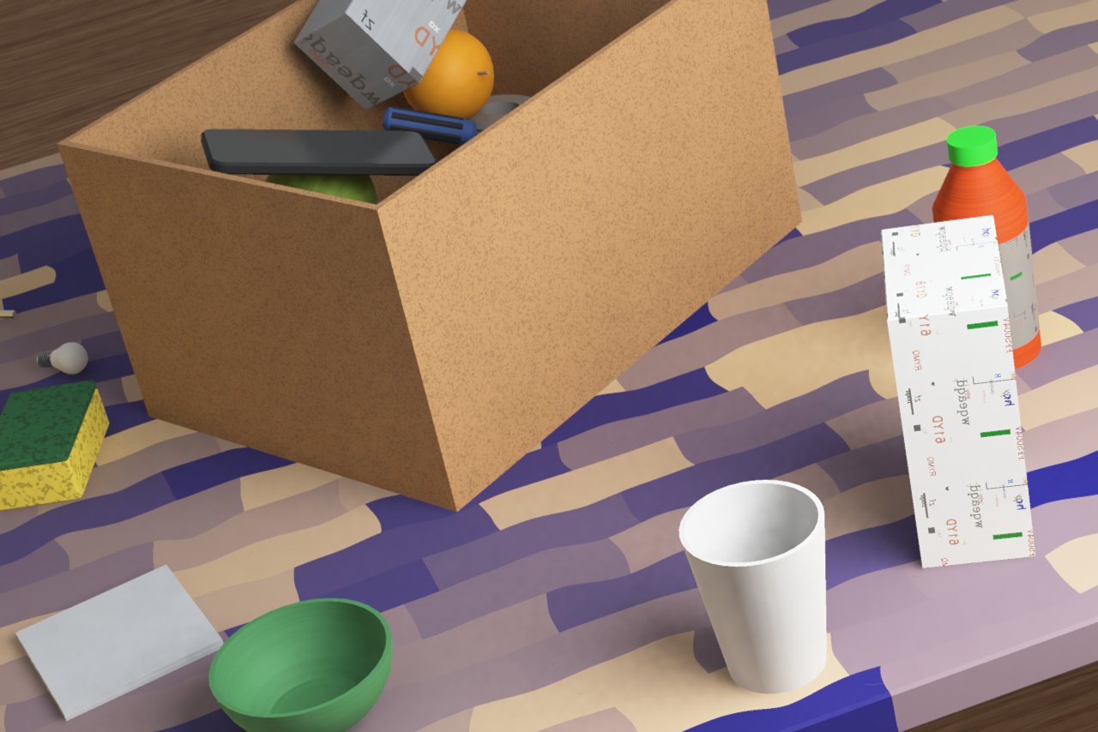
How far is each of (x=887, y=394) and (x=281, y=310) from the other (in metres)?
0.394

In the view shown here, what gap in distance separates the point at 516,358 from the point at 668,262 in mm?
163

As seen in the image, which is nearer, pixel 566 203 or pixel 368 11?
pixel 566 203

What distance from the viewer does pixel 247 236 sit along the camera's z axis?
1.473 m

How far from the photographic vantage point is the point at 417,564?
1.442 m

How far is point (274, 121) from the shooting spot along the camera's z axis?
1.701 metres

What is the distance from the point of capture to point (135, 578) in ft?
4.856

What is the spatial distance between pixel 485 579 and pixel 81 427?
35.7 centimetres

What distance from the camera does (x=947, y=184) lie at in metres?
1.456

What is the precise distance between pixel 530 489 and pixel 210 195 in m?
0.277

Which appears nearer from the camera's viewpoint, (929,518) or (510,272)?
(929,518)

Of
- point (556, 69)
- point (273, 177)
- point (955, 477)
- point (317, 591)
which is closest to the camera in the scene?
point (955, 477)

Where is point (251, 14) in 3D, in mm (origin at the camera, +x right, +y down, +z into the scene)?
(-595, -705, 4646)

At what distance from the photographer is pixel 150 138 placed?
5.294ft

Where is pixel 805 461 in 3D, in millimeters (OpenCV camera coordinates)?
(161, 60, 1454)

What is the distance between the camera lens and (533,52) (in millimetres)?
1807

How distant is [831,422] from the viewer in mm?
1486
